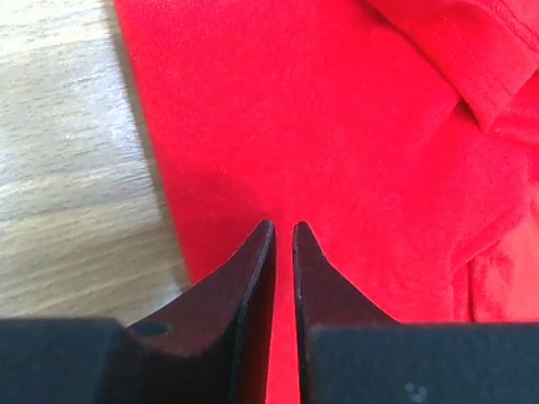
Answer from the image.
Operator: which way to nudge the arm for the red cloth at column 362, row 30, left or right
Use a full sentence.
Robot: For alignment with the red cloth at column 362, row 30, the direction of travel is right.
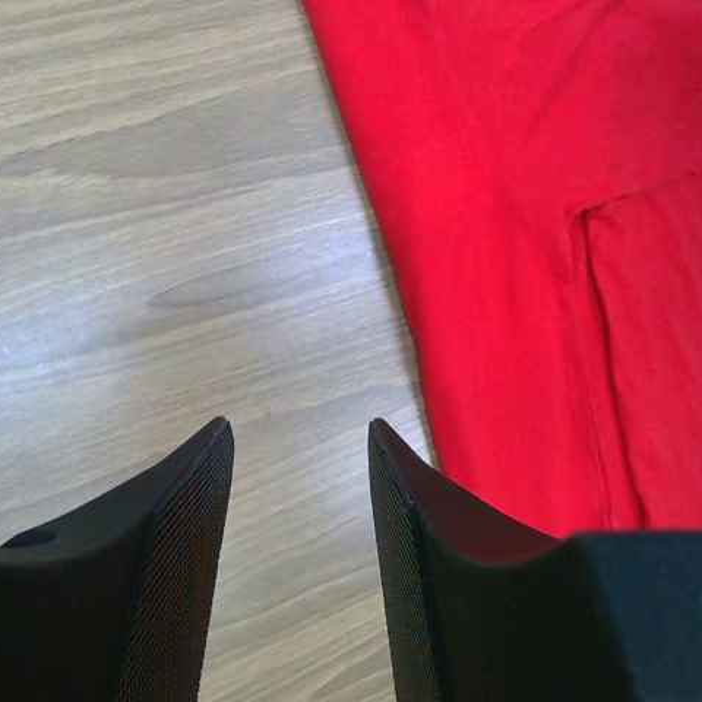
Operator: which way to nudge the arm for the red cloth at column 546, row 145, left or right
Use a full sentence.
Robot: For alignment with the red cloth at column 546, row 145, the direction of travel is right.
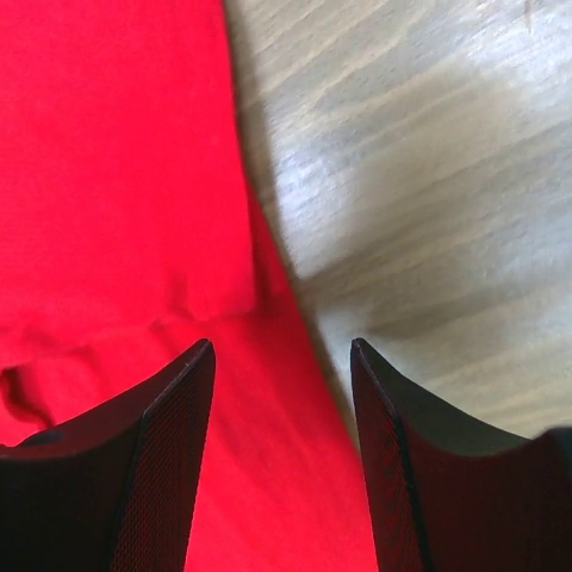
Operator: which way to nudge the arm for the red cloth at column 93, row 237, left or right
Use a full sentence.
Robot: For alignment with the red cloth at column 93, row 237, the direction of travel is left.
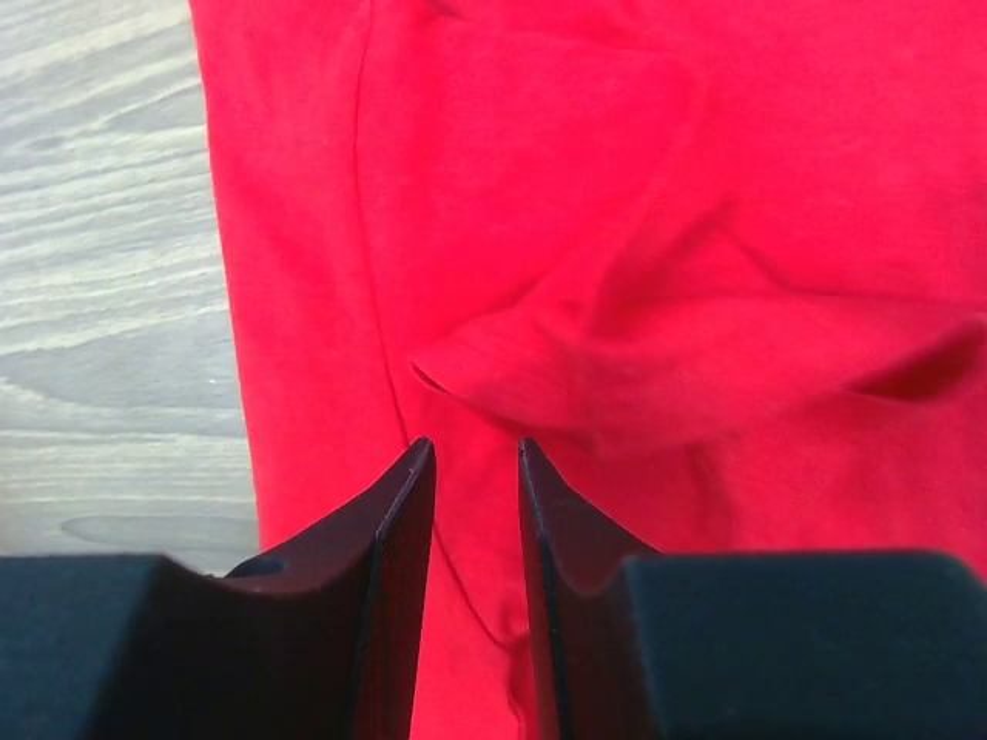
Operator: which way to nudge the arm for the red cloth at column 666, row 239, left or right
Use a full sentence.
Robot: For alignment with the red cloth at column 666, row 239, the direction of travel is right.
